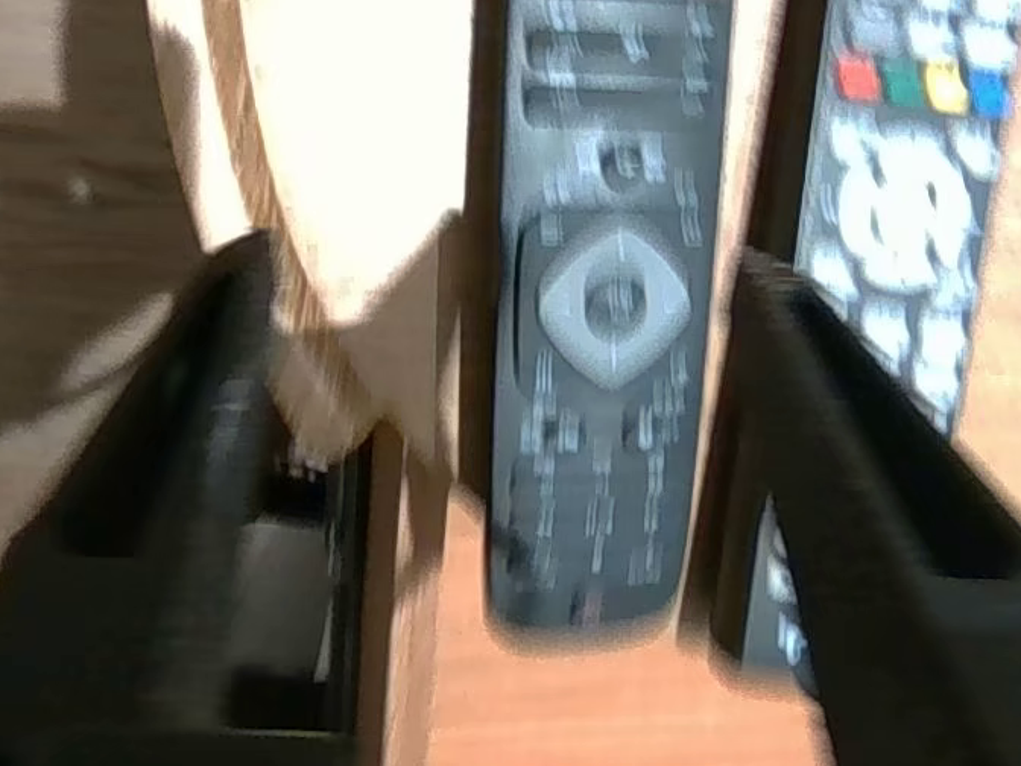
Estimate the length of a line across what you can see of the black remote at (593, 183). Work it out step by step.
Real span ≈ 4.4 cm
Edge pixels: (497, 177), (718, 192)
Span in pixels = √((718 - 497)² + (192 - 177)²) = 222 px
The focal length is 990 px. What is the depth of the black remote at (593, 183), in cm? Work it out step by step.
Distance from the camera = focal length · real span / span in pixels = 990 · 4.4 / 222 = 19.6 cm
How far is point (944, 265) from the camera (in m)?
0.205
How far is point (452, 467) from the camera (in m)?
0.217
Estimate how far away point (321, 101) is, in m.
0.200
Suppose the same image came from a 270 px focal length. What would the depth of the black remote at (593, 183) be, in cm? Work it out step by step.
Distance from the camera = focal length · real span / span in pixels = 270 · 4.4 / 222 = 5.4 cm
